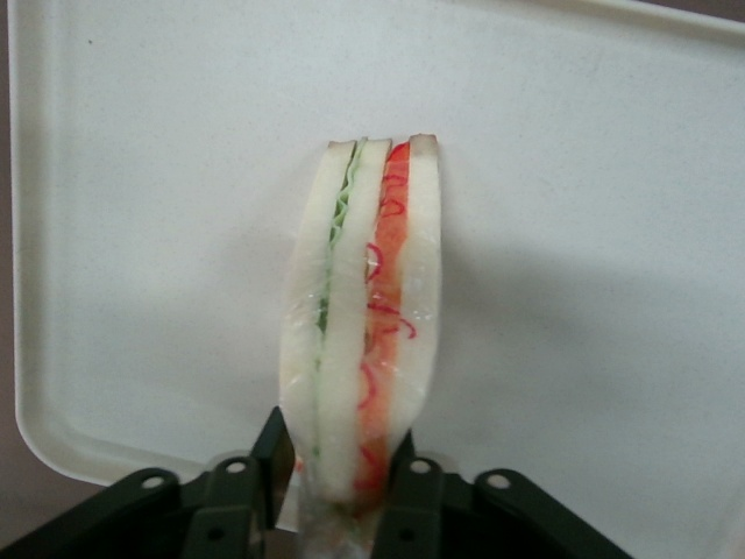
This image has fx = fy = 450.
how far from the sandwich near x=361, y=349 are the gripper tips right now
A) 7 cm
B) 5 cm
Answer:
B)
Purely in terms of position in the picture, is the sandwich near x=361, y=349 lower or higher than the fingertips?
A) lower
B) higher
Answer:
B)
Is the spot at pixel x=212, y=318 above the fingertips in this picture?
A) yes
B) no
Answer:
A)
